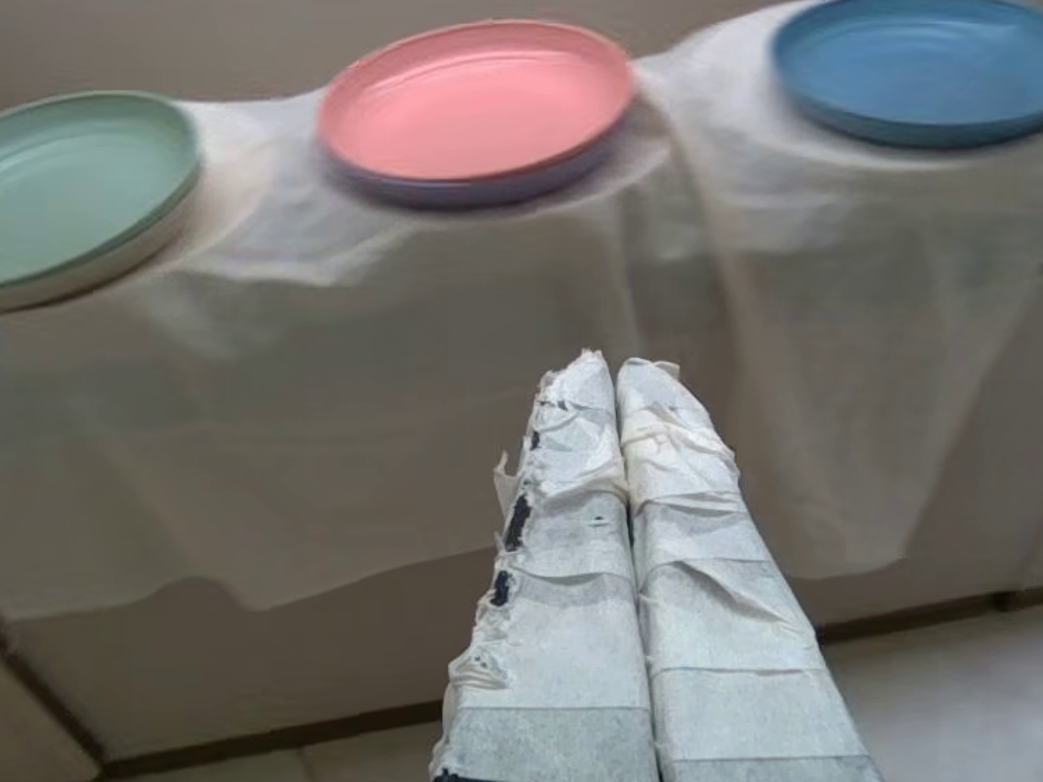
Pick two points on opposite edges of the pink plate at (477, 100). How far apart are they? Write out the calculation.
Physical size ≈ 20.1 cm
Opposite edges: (318, 126), (633, 76)
Apparent size = √((633 - 318)² + (126 - 76)²) = 319 px
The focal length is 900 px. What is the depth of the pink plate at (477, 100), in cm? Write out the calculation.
Depth = focal length · physical size / apparent size = 900 · 20.1 / 319 = 56.7 cm
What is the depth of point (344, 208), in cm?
52.4
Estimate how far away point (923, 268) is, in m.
0.538
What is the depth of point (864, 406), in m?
0.594
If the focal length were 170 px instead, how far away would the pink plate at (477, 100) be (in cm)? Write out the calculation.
Depth = focal length · physical size / apparent size = 170 · 20.1 / 319 = 10.7 cm
